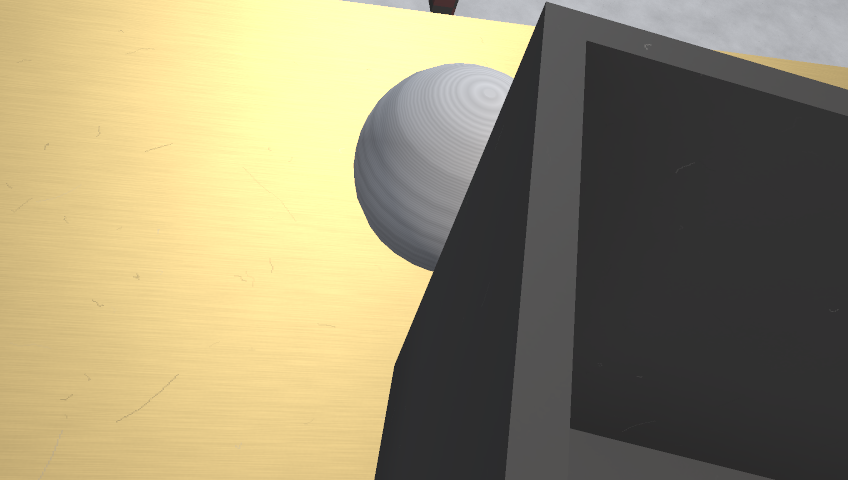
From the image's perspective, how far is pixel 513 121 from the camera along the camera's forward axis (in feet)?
0.64

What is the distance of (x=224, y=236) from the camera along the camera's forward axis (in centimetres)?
29.6

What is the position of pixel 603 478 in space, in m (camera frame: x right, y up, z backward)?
(0.045, -0.060, -0.273)

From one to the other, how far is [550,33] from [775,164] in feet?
0.17

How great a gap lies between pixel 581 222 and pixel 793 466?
10.5 centimetres

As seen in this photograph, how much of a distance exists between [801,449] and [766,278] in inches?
2.66

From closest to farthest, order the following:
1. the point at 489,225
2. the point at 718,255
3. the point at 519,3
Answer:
the point at 489,225 < the point at 718,255 < the point at 519,3

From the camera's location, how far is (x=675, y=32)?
1792 millimetres

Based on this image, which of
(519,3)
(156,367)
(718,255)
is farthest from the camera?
(519,3)

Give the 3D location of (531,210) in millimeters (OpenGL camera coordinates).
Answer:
(16, 4, -159)

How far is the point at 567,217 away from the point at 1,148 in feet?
0.63

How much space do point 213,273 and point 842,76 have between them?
26.4 centimetres

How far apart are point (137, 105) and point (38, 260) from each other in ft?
0.21

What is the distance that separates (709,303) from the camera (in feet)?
0.78

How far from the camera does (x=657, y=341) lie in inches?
9.80

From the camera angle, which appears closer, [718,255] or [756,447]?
[718,255]

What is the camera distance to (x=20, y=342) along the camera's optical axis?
0.854ft

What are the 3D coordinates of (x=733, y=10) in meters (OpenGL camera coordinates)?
(0.534, 0.396, -1.878)

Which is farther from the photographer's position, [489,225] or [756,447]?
[756,447]

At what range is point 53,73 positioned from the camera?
0.32 m

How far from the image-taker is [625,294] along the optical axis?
238 mm

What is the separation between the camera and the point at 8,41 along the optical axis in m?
0.32
